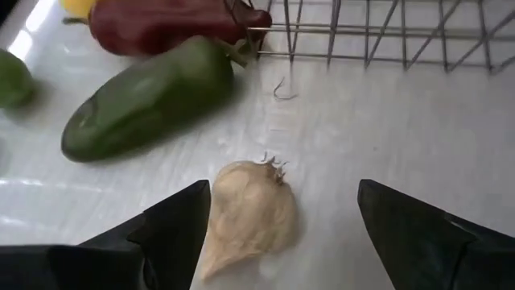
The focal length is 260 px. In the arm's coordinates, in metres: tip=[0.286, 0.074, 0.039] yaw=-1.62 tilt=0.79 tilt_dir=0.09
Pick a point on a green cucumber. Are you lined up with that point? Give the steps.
Green cucumber: pixel (149, 101)
Going straight down, the gripper lands at: (285, 197)
Offset right in the image ≈ -0.077 m
Offset up in the image ≈ 0.059 m
Image right, in the arm's axes = (cos(yaw), sin(yaw)) = (cos(-1.62), sin(-1.62)) = (-0.049, -0.999)
Image up, in the arm's axes = (-sin(yaw), cos(yaw)) = (0.999, -0.049)
Move = offset right × image right + offset up × image up = -0.077 × (-0.049, -0.999) + 0.059 × (0.999, -0.049) = (0.063, 0.074) m
Target = tip + move = (0.286, 0.074) + (0.063, 0.074) = (0.349, 0.148) m
Distance to move = √(0.063² + 0.074²) = 0.097 m
Lined up (within 0.02 m)? 0.097 ≥ 0.02, so no
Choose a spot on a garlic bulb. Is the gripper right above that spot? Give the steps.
Garlic bulb: pixel (251, 217)
Going straight down, the gripper lands at: (285, 197)
Offset right in the image ≈ -0.015 m
Offset up in the image ≈ -0.009 m
Image right, in the arm's axes = (cos(yaw), sin(yaw)) = (cos(-1.62), sin(-1.62)) = (-0.049, -0.999)
Image up, in the arm's axes = (-sin(yaw), cos(yaw)) = (0.999, -0.049)
Move = offset right × image right + offset up × image up = -0.015 × (-0.049, -0.999) + (-0.009) × (0.999, -0.049) = (-0.008, 0.015) m
Target = tip + move = (0.286, 0.074) + (-0.008, 0.015) = (0.278, 0.089) m
Distance to move = √((-0.008)² + 0.015²) = 0.017 m
Lined up (within 0.02 m)? 0.017 < 0.02, so yes
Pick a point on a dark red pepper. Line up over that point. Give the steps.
Dark red pepper: pixel (165, 23)
Going straight down, the gripper lands at: (285, 197)
Offset right in the image ≈ -0.076 m
Offset up in the image ≈ 0.120 m
Image right, in the arm's axes = (cos(yaw), sin(yaw)) = (cos(-1.62), sin(-1.62)) = (-0.049, -0.999)
Image up, in the arm's axes = (-sin(yaw), cos(yaw)) = (0.999, -0.049)
Move = offset right × image right + offset up × image up = -0.076 × (-0.049, -0.999) + 0.120 × (0.999, -0.049) = (0.124, 0.070) m
Target = tip + move = (0.286, 0.074) + (0.124, 0.070) = (0.410, 0.144) m
Distance to move = √(0.124² + 0.070²) = 0.142 m
Lined up before moving (within 0.02 m)? 0.142 ≥ 0.02, so no
